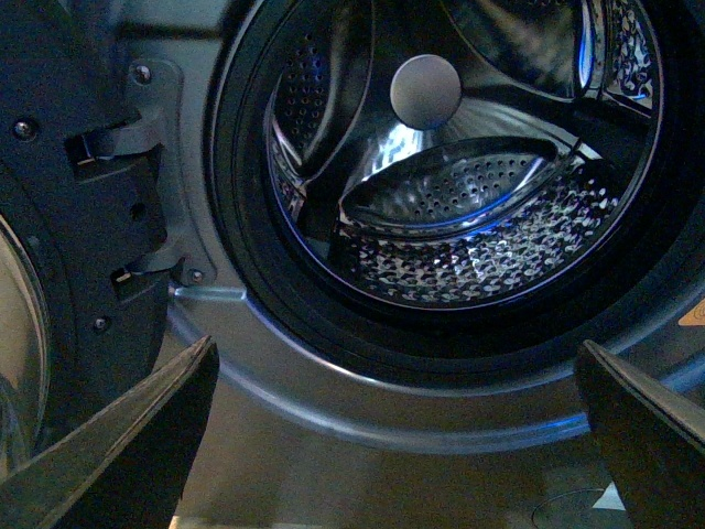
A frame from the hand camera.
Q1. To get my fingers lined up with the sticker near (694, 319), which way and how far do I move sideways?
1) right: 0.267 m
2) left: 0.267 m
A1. 1

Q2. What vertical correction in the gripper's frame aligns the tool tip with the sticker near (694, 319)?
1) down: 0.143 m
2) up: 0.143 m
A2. 1

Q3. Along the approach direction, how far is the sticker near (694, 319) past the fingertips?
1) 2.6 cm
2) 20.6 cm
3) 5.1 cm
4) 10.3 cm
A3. 2

